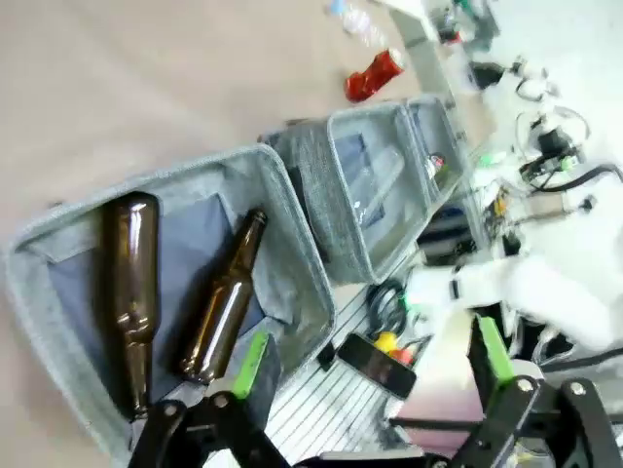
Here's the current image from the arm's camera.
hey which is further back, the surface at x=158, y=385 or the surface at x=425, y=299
The surface at x=425, y=299, by depth.

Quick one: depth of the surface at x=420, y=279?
Roughly 94.8 centimetres.

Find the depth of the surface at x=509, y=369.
Depth: 9.9 centimetres.

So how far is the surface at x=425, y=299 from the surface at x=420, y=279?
That's roughly 6.0 centimetres.

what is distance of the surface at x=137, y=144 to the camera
Around 32.5 centimetres.

